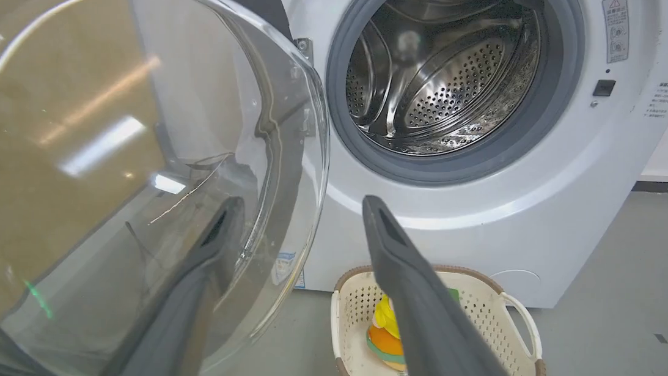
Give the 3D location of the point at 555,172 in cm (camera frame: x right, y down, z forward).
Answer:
(34.2, -2.4, 48.0)

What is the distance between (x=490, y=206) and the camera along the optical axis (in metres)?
0.521

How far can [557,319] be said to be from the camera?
643 mm

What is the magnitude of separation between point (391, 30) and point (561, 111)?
43.3cm

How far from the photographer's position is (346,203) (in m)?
0.531

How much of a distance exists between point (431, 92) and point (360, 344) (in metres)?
0.620

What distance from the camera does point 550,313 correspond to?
65.4cm

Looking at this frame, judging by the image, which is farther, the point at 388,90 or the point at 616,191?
the point at 388,90

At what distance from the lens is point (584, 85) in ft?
1.340

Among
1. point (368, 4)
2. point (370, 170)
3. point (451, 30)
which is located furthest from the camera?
point (451, 30)

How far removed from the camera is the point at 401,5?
2.220 ft

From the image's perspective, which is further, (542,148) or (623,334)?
(623,334)

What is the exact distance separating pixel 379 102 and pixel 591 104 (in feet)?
1.531

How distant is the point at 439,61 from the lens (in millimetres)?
745

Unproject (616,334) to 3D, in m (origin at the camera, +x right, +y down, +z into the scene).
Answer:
(0.569, 0.296, 0.612)

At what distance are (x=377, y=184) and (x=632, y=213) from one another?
924 mm

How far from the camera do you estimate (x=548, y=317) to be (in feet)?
2.122
